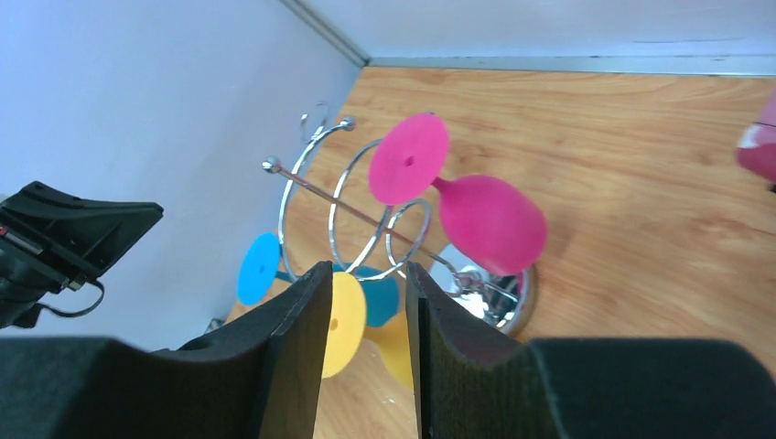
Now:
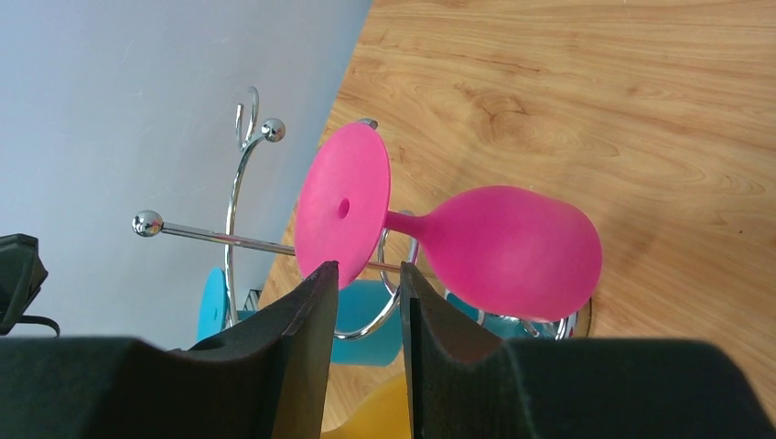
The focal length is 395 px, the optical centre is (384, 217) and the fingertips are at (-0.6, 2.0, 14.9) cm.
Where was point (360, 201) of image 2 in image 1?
[421, 159]
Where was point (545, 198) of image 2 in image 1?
[517, 191]
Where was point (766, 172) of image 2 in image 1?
[637, 187]
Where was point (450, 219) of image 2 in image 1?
[462, 186]
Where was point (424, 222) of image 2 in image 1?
[449, 185]
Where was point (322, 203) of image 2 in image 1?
[393, 157]
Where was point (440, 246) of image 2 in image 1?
[455, 204]
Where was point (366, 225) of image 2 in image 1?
[424, 174]
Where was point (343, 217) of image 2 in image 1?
[408, 166]
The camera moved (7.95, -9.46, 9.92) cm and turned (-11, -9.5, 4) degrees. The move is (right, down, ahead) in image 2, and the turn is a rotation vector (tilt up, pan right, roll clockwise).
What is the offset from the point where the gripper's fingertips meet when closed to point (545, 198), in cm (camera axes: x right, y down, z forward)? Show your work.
Same point in image 1: (517, 191)
Lens distortion: small
Without the rotation = (517, 191) rotated by (11, 9.5, -4) degrees = (596, 95)
Parallax in y = 95 - 198 = -103 px
Pixels from centre = 95 - 217 = -122 px
Depth = (focal length * move down - pixels from centre * move ahead) / parallax = (395 * (-9.46) - (-122) * 9.92) / (-103) = (-3736.7 - (-1210.24)) / (-103) = -2526.46 / (-103) = 24.5 cm
Right of the camera = (x - centre x) * depth / focal length = (545 - 384) * 24.5 / 395 = 10.0 cm
Down from the camera = (y - centre y) * depth / focal length = (198 - 217) * 24.5 / 395 = -1.2 cm
Offset = (right, down, depth) - fingertips = (10.0, -1.2, 24.5) - (-0.6, 2.0, 14.9) = (10.6, -3.2, 9.6) cm
Between the fingers? no
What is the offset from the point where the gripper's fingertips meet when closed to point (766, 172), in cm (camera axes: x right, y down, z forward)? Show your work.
Same point in image 1: (637, 187)
Lens distortion: small
Without the rotation = (637, 187) rotated by (11, 9.5, -4) degrees = (749, 75)
Parallax in y = 75 - 172 = -97 px
Pixels from centre = 75 - 217 = -142 px
Depth = (focal length * move down - pixels from centre * move ahead) / parallax = (395 * (-9.46) - (-142) * 9.92) / (-97) = (-3736.7 - (-1408.64)) / (-97) = -2328.06 / (-97) = 24.0 cm
Right of the camera ≈ 23.5 cm
Down from the camera ≈ -2.8 cm
Offset = (right, down, depth) - fingertips = (23.5, -2.8, 24.0) - (-0.6, 2.0, 14.9) = (24.1, -4.8, 9.1) cm
Between the fingers? no
